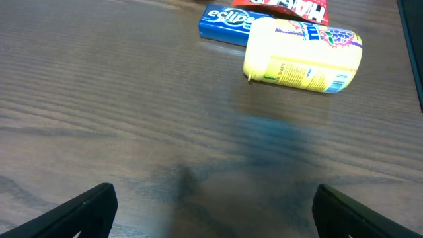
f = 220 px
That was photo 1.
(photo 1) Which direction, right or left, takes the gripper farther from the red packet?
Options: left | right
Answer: left
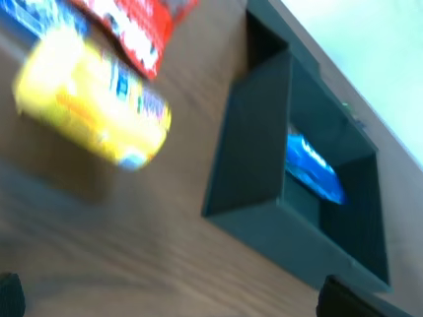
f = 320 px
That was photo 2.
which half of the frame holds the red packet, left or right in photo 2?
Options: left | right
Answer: left
